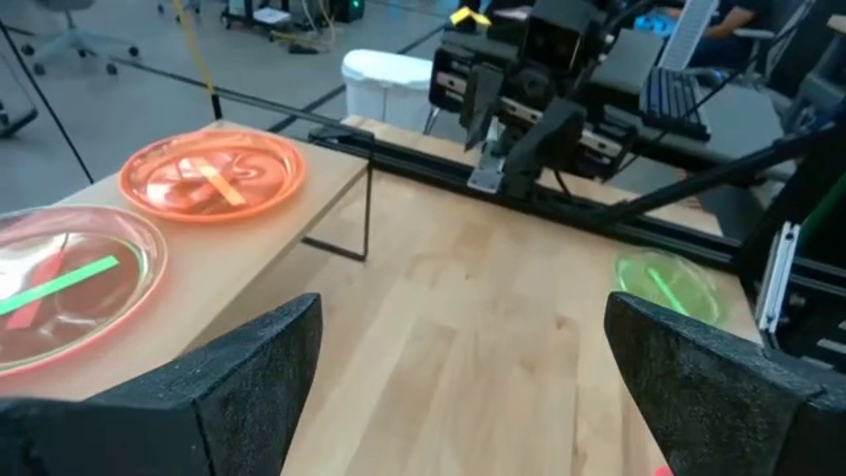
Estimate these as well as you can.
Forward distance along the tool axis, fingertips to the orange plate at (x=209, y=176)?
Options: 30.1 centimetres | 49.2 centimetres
30.1 centimetres
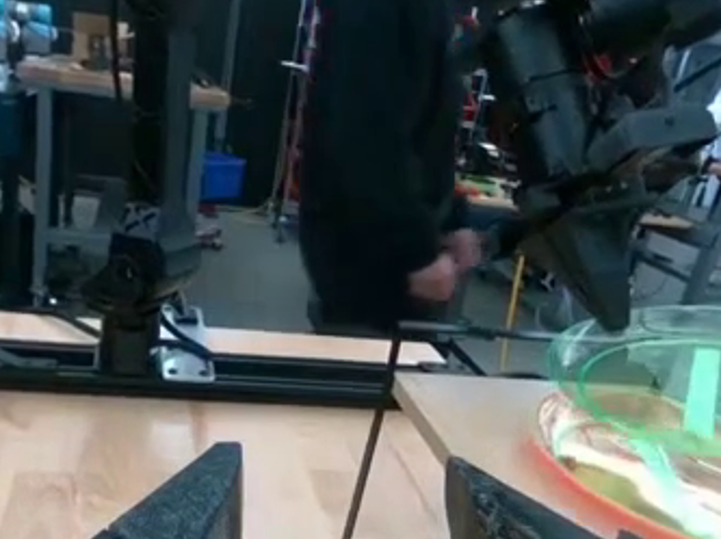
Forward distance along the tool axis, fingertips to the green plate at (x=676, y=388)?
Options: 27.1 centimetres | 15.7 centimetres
27.1 centimetres
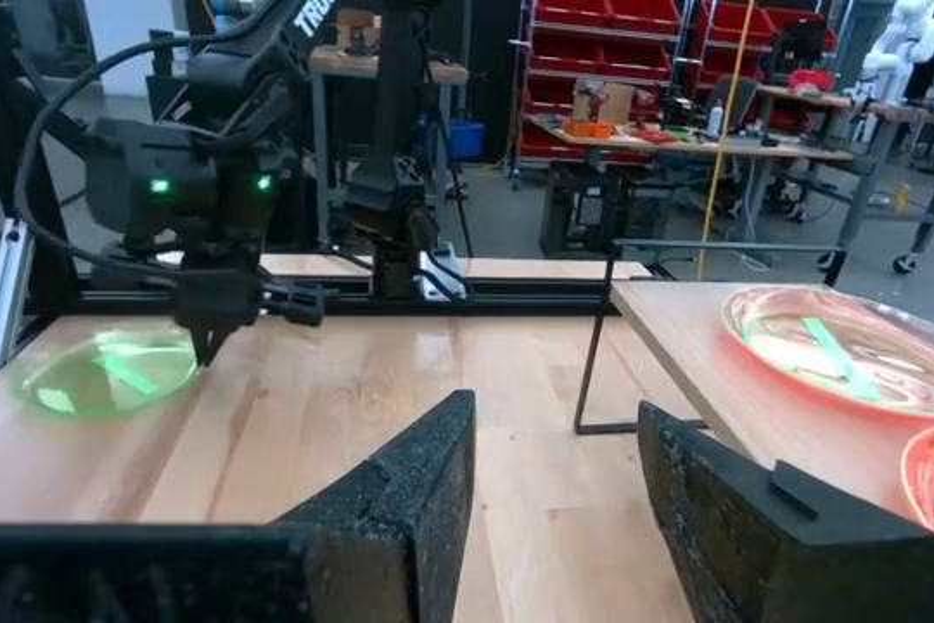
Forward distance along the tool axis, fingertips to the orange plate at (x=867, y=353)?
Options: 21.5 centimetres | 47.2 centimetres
21.5 centimetres
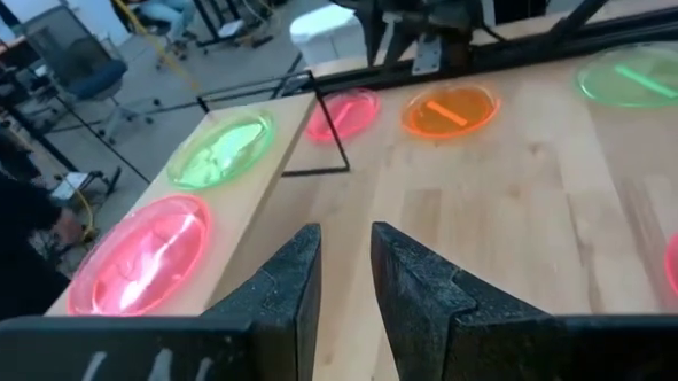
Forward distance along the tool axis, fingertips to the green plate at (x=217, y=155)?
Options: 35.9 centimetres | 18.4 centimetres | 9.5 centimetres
35.9 centimetres
